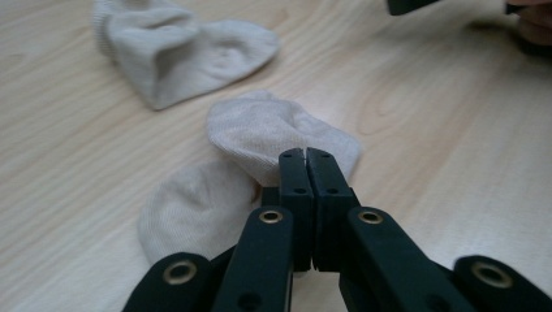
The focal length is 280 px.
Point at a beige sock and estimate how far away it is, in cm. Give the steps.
Pixel: (181, 56)
Edges: (107, 54), (274, 54)
Size in pixels = 274 - 107 = 167 px
True size ≈ 10.9 cm
Distance from the camera = focal length × true size / size in pixels = 280 × 10.9 / 167 = 18.3 cm
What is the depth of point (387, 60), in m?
0.209
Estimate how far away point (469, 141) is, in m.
0.167
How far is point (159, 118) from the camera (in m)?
0.171
